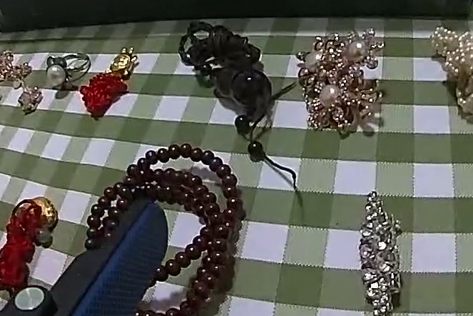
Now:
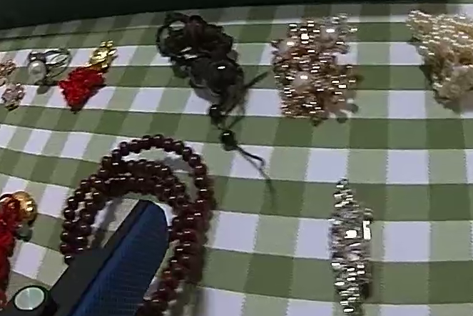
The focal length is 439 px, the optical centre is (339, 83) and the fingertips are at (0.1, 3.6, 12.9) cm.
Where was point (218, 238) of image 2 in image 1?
[247, 248]
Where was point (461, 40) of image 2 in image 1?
out of view
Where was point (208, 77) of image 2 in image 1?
[235, 88]
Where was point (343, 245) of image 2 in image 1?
[374, 256]
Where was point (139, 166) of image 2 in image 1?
[166, 176]
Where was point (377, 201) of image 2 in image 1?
[405, 213]
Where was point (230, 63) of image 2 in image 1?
[256, 75]
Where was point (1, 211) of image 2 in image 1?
[20, 216]
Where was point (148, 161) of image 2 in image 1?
[175, 170]
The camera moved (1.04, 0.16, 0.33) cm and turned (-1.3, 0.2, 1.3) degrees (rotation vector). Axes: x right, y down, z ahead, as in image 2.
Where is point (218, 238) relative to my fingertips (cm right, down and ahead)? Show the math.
In image 1: (247, 248)
Lens distortion: too large to triangulate
Depth ≈ 13.9 cm
Right of the camera ≈ -4.1 cm
Down from the camera ≈ 5.3 cm
Offset = (right, down, depth) - fingertips = (-4.1, 5.3, 13.9) - (0.1, 3.6, 12.9) = (-4.2, 1.7, 1.0) cm
Between the fingers? no
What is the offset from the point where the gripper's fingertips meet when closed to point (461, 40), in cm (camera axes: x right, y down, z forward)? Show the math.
In image 1: out of view, so can't triangulate
Depth ≈ 16.0 cm
Right of the camera ≈ 4.6 cm
Down from the camera ≈ -1.6 cm
Offset = (right, down, depth) - fingertips = (4.6, -1.6, 16.0) - (0.1, 3.6, 12.9) = (4.5, -5.2, 3.1) cm
Between the fingers? no
